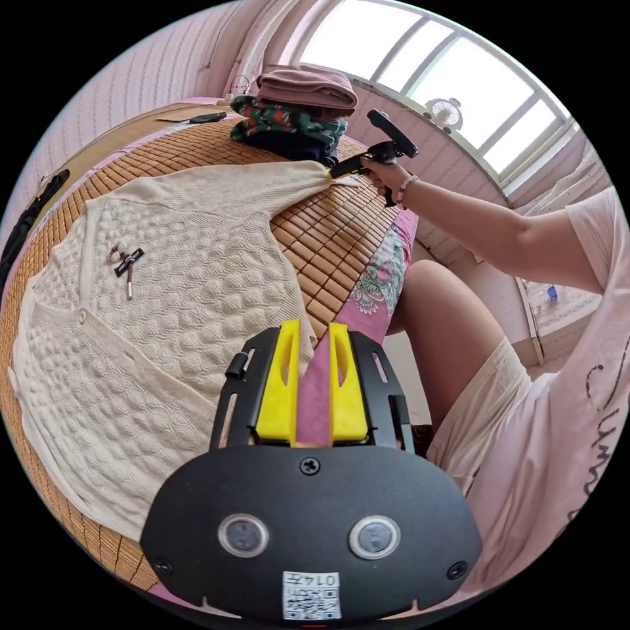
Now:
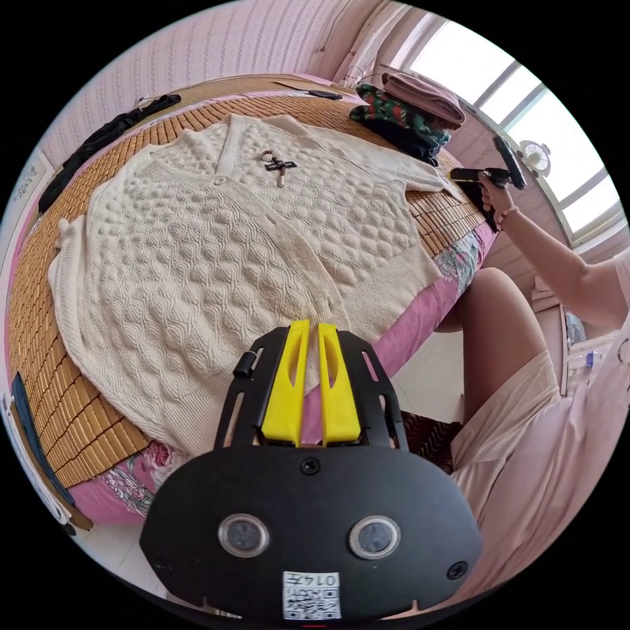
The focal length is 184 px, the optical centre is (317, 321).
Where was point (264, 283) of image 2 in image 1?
[152, 429]
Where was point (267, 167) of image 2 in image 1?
[117, 271]
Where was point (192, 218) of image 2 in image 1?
[80, 376]
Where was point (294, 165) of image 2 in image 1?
[142, 253]
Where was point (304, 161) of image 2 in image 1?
[152, 239]
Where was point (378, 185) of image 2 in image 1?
[233, 231]
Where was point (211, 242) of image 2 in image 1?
[102, 400]
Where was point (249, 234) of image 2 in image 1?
[120, 382]
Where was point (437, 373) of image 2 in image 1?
[399, 352]
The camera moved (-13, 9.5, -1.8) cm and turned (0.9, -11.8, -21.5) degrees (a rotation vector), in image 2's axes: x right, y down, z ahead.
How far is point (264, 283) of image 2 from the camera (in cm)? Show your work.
Match in image 1: (152, 429)
Lens distortion: too large to triangulate
Depth ~ 19.3 cm
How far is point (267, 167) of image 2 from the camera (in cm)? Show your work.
Match in image 1: (117, 271)
Lens distortion: too large to triangulate
Depth ~ 24.4 cm
